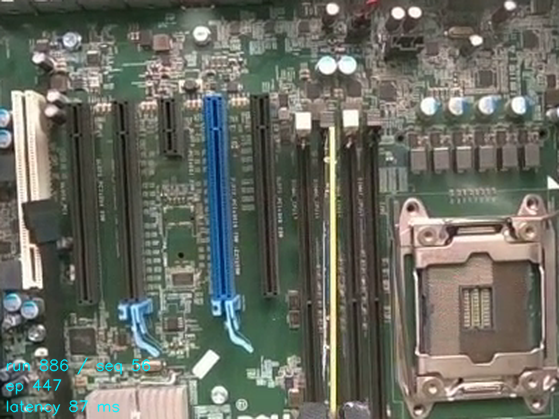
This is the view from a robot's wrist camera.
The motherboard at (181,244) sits 0.256 metres from the camera.
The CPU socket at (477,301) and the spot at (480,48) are 0.116 metres apart.
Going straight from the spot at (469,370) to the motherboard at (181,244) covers 0.144 metres.
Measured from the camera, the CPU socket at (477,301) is 0.252 metres away.
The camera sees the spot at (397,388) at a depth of 0.253 metres.
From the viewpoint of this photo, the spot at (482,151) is 0.249 metres away.
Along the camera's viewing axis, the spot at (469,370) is 0.248 metres out.
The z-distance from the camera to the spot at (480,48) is 0.255 metres.
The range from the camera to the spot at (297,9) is 0.257 metres.
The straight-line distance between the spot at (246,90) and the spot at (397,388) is 0.154 metres.
